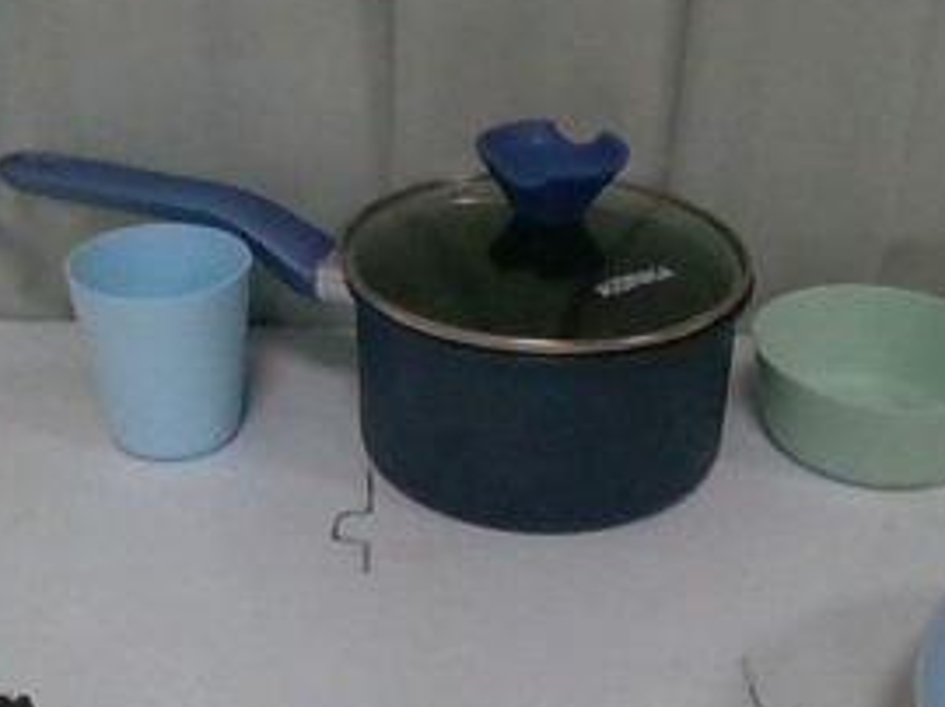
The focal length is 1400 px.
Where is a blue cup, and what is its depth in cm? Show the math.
Location: (162, 292)
Edges: (159, 225), (159, 460)
Span in pixels = 460 - 225 = 235 px
Real span ~ 10.1 cm
Depth = focal length * real span / span in pixels = 1400 * 10.1 / 235 = 60.2 cm
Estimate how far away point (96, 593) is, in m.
0.53
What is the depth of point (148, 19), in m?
0.60
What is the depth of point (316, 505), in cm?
58.1
